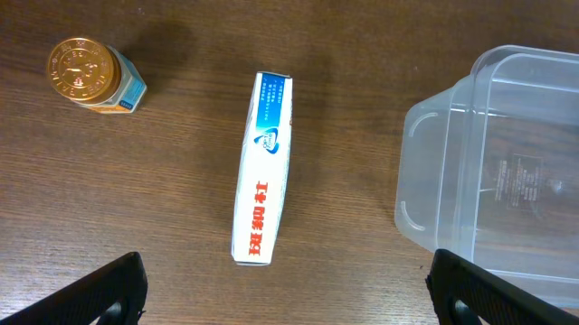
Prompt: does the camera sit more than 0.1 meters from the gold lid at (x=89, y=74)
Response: Yes

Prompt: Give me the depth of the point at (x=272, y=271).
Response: 0.236 meters

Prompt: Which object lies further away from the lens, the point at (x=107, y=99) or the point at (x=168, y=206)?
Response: The point at (x=168, y=206)

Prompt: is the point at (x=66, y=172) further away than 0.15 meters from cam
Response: Yes

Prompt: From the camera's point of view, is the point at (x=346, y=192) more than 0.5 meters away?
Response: No

